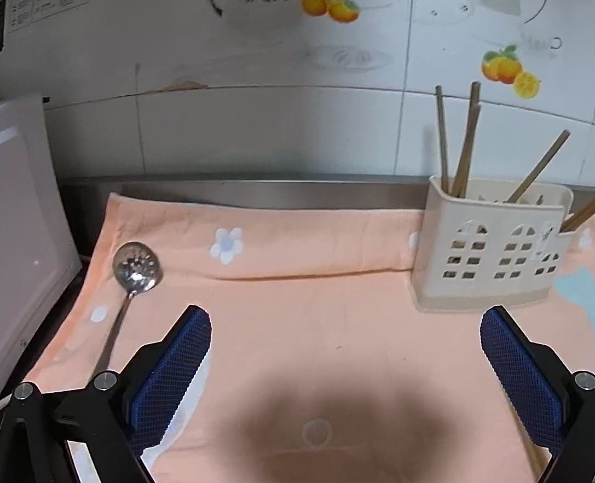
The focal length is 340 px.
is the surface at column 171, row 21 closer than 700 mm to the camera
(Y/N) Y
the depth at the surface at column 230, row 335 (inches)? The surface at column 230, row 335 has a depth from the camera of 13.3 in.
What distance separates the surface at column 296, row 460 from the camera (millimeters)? Seen from the camera, the surface at column 296, row 460 lies at a depth of 220 mm.
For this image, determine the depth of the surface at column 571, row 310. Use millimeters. The camera sees the surface at column 571, row 310 at a depth of 328 mm.
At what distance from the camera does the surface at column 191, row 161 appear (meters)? The distance from the camera to the surface at column 191, row 161 is 0.405 m.
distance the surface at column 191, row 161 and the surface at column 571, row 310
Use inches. The estimated distance from the surface at column 571, row 310 to the surface at column 191, row 161 is 21.0 in.
